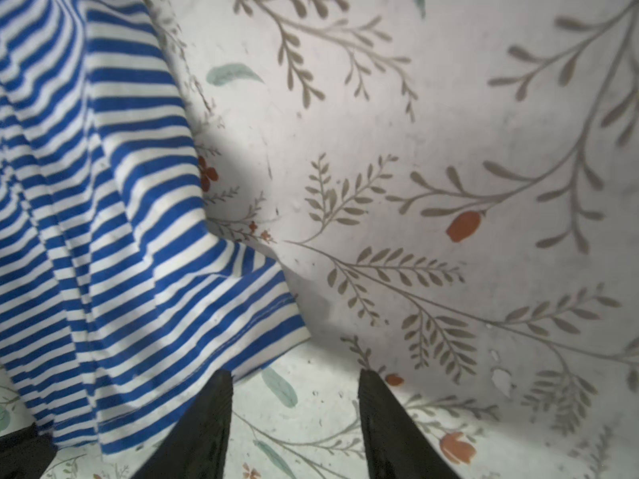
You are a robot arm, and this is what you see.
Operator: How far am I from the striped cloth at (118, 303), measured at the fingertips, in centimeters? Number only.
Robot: 9.2
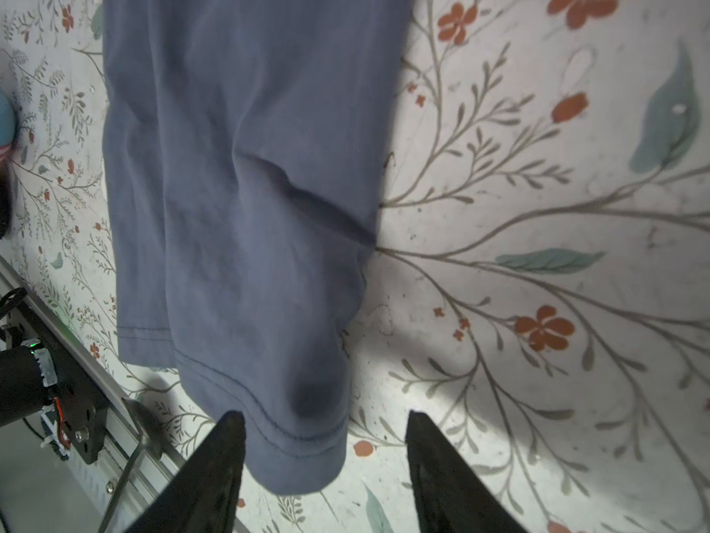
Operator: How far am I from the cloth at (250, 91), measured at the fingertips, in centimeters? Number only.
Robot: 12.9
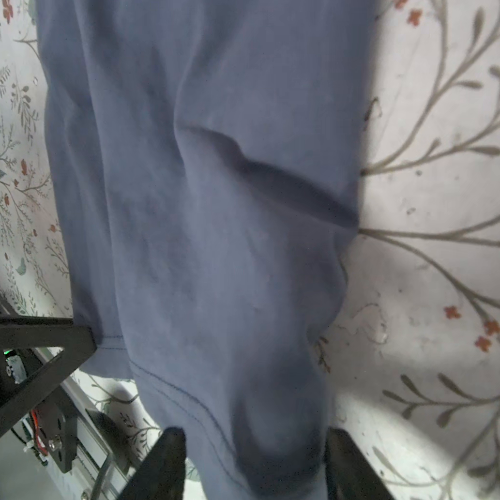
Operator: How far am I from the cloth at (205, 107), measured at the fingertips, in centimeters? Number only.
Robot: 10.4
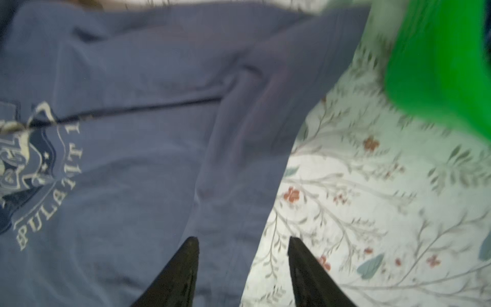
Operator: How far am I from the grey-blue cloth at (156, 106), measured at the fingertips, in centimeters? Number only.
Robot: 15.9
